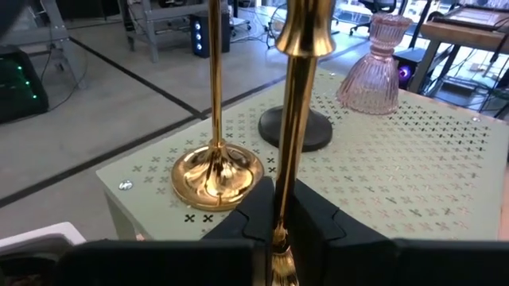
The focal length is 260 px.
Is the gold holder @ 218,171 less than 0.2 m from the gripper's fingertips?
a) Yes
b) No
a
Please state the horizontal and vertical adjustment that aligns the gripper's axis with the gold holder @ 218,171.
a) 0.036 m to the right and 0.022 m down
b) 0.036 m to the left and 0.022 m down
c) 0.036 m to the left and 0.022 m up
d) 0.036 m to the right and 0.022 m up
b
